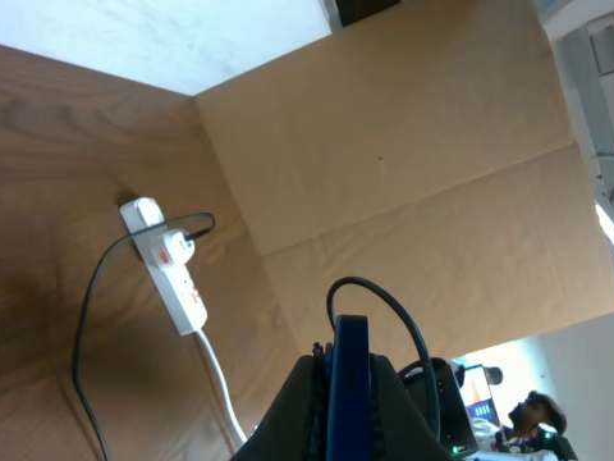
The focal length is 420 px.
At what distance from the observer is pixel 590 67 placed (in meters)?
2.62

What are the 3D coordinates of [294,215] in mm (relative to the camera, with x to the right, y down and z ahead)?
(-26, -35, 993)

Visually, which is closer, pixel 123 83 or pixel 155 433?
pixel 155 433

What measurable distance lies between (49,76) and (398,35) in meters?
0.64

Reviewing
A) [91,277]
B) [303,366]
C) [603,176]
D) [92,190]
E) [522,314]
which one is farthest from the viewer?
[603,176]

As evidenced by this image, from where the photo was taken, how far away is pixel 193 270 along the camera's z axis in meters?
0.72

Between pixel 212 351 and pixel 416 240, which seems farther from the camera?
pixel 416 240

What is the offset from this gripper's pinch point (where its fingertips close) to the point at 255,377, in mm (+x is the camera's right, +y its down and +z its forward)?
(-104, 244, 705)

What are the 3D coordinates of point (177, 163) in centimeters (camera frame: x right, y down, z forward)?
(-24.2, -12.6, 80.8)

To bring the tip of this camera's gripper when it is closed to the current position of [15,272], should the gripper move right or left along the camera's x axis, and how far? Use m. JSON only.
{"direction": "left", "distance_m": 0.282}

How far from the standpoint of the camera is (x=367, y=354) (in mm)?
85

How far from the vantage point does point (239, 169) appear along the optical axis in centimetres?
100.0

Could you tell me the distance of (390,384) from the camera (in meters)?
0.08

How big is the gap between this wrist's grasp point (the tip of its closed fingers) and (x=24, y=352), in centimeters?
40.6

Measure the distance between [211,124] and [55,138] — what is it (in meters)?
0.49

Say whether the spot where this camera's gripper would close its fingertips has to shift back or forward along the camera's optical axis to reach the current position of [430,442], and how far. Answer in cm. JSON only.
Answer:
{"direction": "back", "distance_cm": 3.7}

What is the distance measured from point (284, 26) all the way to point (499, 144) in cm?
50.1

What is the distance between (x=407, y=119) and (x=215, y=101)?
0.44 metres

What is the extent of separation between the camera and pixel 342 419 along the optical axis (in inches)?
2.78

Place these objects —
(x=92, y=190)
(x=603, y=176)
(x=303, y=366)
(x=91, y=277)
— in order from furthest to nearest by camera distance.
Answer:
(x=603, y=176), (x=92, y=190), (x=91, y=277), (x=303, y=366)

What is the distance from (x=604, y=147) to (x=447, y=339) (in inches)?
103.40

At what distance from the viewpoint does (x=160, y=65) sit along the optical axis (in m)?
0.74

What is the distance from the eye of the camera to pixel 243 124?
3.200ft

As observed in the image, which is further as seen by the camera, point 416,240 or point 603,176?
point 603,176

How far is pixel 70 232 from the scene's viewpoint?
499 mm

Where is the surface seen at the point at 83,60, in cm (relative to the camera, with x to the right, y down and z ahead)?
(-31.6, -24.1, 62.0)

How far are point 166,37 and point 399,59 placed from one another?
471 mm
